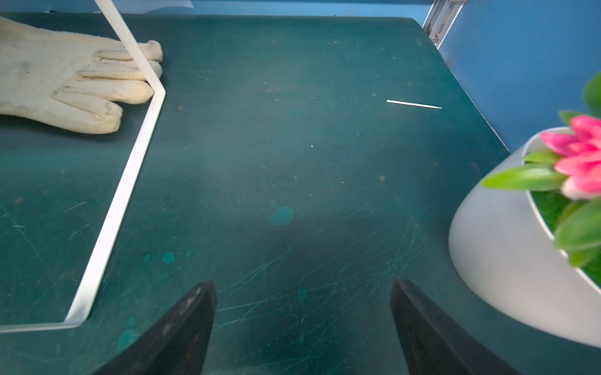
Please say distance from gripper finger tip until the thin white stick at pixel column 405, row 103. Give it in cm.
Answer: 24.3 cm
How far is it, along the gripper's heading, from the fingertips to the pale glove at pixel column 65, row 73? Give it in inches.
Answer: 7.0 in
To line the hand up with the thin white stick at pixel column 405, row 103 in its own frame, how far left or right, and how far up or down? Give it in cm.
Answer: 12.4 cm to the right, then 5.2 cm up
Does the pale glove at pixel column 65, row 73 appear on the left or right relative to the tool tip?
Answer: left
